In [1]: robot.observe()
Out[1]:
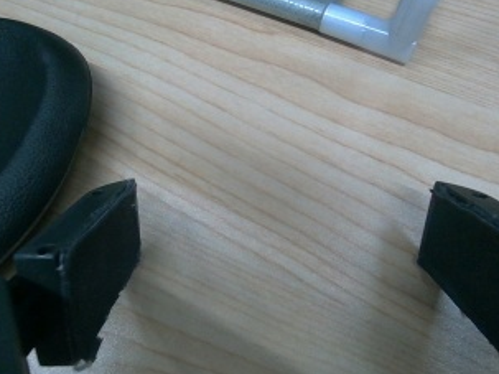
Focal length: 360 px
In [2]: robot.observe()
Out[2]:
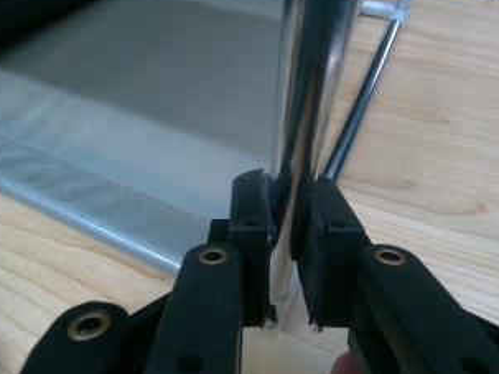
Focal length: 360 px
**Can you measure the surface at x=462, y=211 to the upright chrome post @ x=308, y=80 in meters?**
0.152

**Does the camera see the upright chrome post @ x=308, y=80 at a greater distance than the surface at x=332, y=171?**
no

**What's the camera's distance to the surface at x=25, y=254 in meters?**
0.158

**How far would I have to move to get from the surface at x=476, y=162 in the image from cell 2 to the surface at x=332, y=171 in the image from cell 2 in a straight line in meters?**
0.082

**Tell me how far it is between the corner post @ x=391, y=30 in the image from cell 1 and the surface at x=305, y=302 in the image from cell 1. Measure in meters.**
0.099

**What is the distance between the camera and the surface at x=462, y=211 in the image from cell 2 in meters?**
0.175

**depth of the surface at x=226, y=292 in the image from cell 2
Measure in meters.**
0.062

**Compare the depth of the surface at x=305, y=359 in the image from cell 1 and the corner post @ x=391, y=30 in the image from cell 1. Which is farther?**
corner post @ x=391, y=30 in the image from cell 1

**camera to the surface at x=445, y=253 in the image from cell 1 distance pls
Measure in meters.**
0.081

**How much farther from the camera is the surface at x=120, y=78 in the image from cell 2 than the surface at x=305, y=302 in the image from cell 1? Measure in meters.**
0.140

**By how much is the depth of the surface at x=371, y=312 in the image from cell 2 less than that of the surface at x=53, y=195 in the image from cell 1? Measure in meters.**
0.023

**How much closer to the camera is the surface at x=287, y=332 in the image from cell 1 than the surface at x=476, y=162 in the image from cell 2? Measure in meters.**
0.101

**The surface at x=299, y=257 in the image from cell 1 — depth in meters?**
0.103

